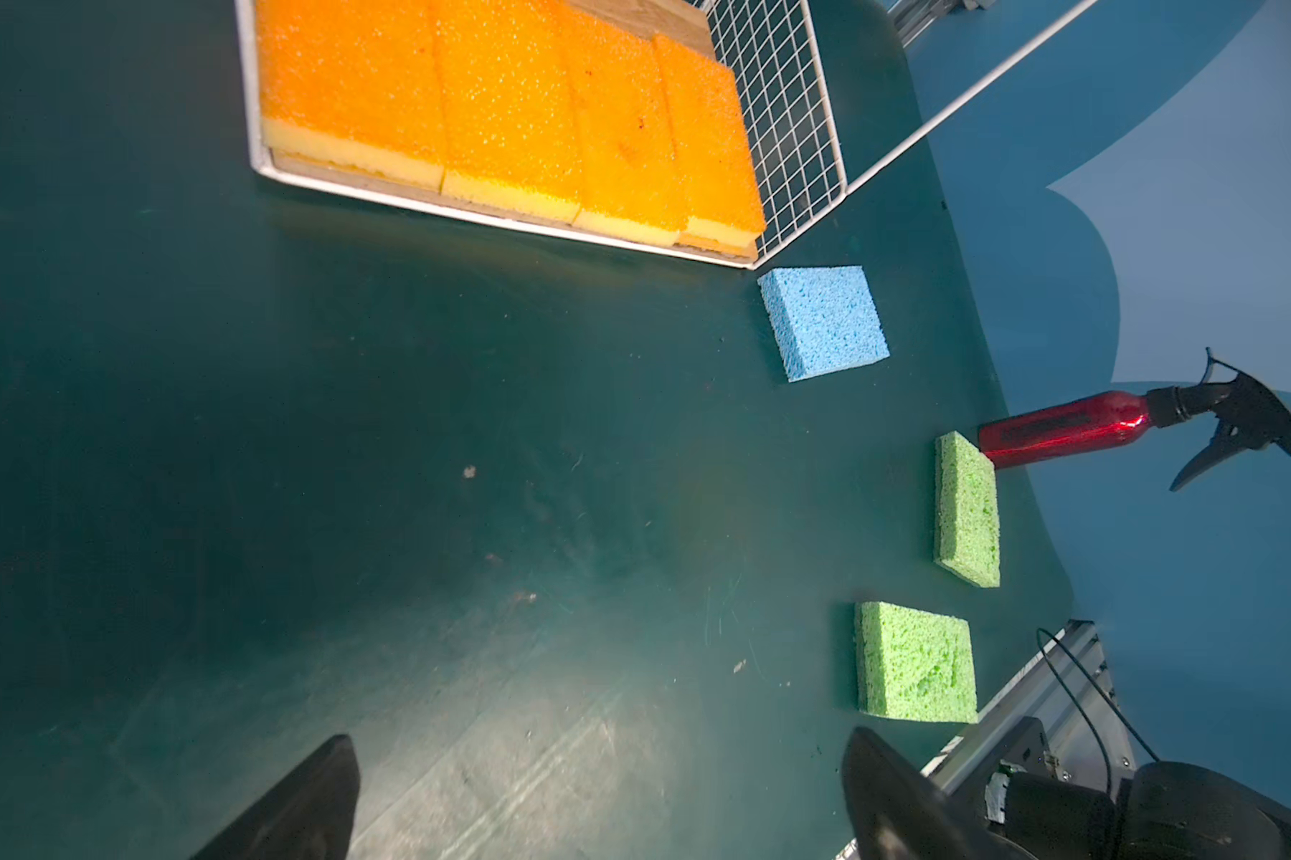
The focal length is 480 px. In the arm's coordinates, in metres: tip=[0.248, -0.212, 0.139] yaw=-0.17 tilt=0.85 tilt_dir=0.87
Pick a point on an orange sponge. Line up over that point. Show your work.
Orange sponge: pixel (345, 55)
Going straight down, the gripper lands at: (440, 678)
Offset right in the picture ≈ -0.062 m
Offset up in the picture ≈ 0.231 m
Picture right, in the arm's axes = (cos(yaw), sin(yaw)) = (cos(-0.17), sin(-0.17)) = (0.986, -0.169)
Picture up, in the arm's axes = (-sin(yaw), cos(yaw)) = (0.169, 0.986)
Move = offset right × picture right + offset up × picture up = -0.062 × (0.986, -0.169) + 0.231 × (0.169, 0.986) = (-0.022, 0.238) m
Goal = tip + move = (0.248, -0.212) + (-0.022, 0.238) = (0.226, 0.026) m
Length of the move = √((-0.022)² + 0.238²) = 0.239 m
Lined up to begin with (within 0.02 m)? 0.239 ≥ 0.02, so no
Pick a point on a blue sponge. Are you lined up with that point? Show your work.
Blue sponge: pixel (818, 302)
Going straight down, the gripper lands at: (440, 678)
Offset right in the picture ≈ 0.259 m
Offset up in the picture ≈ 0.233 m
Picture right, in the arm's axes = (cos(yaw), sin(yaw)) = (cos(-0.17), sin(-0.17)) = (0.986, -0.169)
Picture up, in the arm's axes = (-sin(yaw), cos(yaw)) = (0.169, 0.986)
Move = offset right × picture right + offset up × picture up = 0.259 × (0.986, -0.169) + 0.233 × (0.169, 0.986) = (0.295, 0.186) m
Goal = tip + move = (0.248, -0.212) + (0.295, 0.186) = (0.543, -0.026) m
Length of the move = √(0.295² + 0.186²) = 0.349 m
Lined up (within 0.02 m)? 0.349 ≥ 0.02, so no
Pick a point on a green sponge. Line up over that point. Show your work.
Green sponge: pixel (914, 646)
Going straight down, the gripper lands at: (440, 678)
Offset right in the picture ≈ 0.320 m
Offset up in the picture ≈ -0.001 m
Picture right, in the arm's axes = (cos(yaw), sin(yaw)) = (cos(-0.17), sin(-0.17)) = (0.986, -0.169)
Picture up, in the arm's axes = (-sin(yaw), cos(yaw)) = (0.169, 0.986)
Move = offset right × picture right + offset up × picture up = 0.320 × (0.986, -0.169) + (-0.001) × (0.169, 0.986) = (0.315, -0.055) m
Goal = tip + move = (0.248, -0.212) + (0.315, -0.055) = (0.563, -0.267) m
Length of the move = √(0.315² + (-0.055)²) = 0.320 m
Lined up to begin with (within 0.02 m)? 0.320 ≥ 0.02, so no
